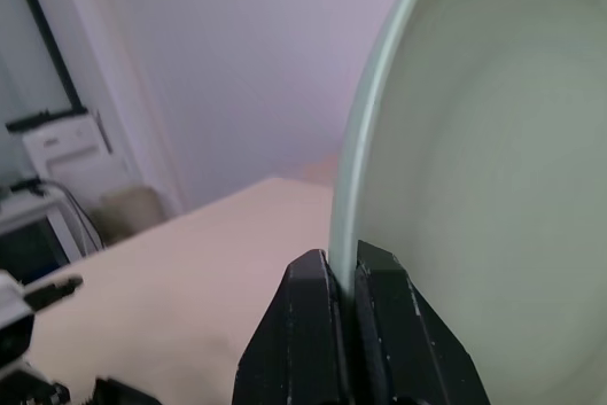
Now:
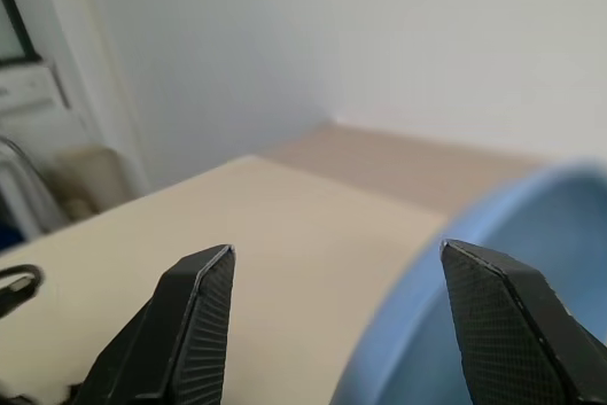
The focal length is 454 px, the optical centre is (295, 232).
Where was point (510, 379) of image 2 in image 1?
on the gripper
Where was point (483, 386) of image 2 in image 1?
on the gripper
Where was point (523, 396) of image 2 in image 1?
on the gripper
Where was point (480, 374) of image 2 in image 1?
on the gripper
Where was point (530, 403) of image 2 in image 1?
on the gripper
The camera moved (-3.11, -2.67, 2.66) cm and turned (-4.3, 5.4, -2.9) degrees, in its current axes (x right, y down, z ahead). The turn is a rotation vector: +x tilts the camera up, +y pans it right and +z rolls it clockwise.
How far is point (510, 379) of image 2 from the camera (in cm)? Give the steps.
Match in image 1: it moves with the camera, so can't triangulate
Depth by eye ≈ 7.0 cm
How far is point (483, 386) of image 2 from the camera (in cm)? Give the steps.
Match in image 1: it moves with the camera, so can't triangulate
Depth by eye ≈ 7.9 cm
